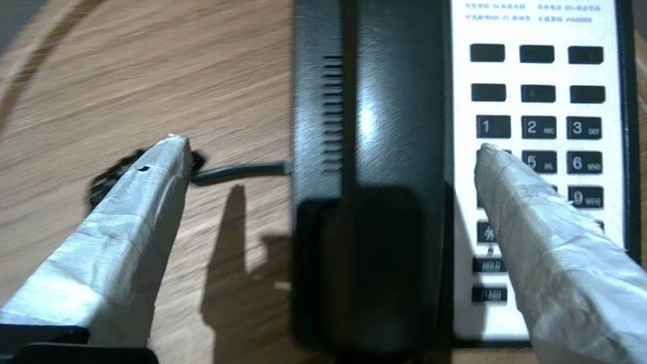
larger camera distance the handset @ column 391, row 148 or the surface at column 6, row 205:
the surface at column 6, row 205
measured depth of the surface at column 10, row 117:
19.8 cm
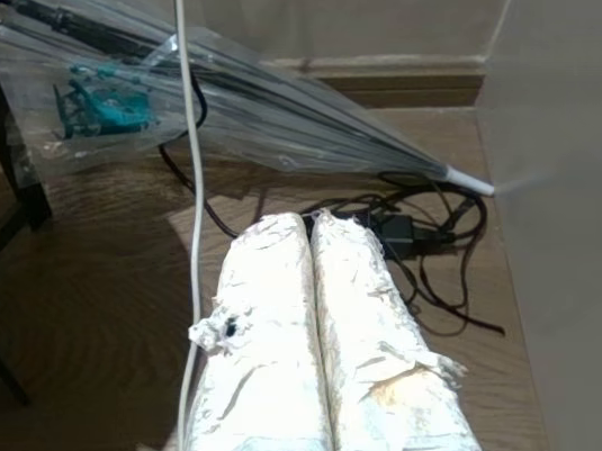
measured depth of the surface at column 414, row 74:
94.2 cm
